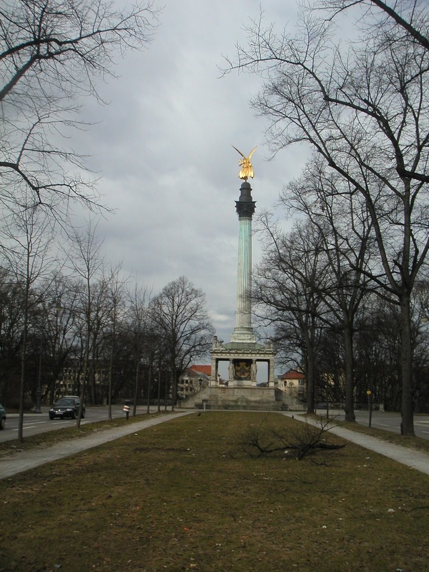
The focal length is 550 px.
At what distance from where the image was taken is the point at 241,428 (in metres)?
21.6

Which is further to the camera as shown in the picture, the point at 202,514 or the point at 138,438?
the point at 138,438

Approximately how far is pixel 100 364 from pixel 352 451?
4917 cm

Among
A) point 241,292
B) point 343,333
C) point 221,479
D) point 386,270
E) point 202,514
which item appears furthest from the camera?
point 241,292

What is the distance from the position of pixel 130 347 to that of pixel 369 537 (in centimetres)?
5406

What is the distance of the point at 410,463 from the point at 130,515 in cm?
803

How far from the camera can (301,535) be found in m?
5.76

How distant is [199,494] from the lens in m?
7.73

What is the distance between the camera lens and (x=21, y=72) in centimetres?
941

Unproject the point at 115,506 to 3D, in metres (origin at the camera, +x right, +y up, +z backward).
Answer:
(-1.24, -2.78, -6.90)

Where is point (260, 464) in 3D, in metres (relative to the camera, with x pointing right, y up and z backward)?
(0.92, -3.55, -10.88)

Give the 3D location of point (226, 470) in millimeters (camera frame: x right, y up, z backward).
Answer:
(220, -3376, -10008)

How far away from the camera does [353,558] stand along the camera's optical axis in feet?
16.5

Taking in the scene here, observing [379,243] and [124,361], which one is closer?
[379,243]

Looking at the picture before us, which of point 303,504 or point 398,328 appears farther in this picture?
point 398,328

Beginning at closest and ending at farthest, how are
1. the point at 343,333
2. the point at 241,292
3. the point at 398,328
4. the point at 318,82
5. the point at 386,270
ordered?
the point at 318,82 → the point at 386,270 → the point at 343,333 → the point at 398,328 → the point at 241,292

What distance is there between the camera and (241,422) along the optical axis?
26484 mm

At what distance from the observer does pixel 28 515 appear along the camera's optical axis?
6391 millimetres

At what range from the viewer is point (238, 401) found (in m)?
55.8

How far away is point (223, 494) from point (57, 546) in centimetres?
308

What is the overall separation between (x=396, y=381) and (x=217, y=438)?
48416mm

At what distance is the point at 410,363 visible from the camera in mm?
19156

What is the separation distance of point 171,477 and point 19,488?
2.42m
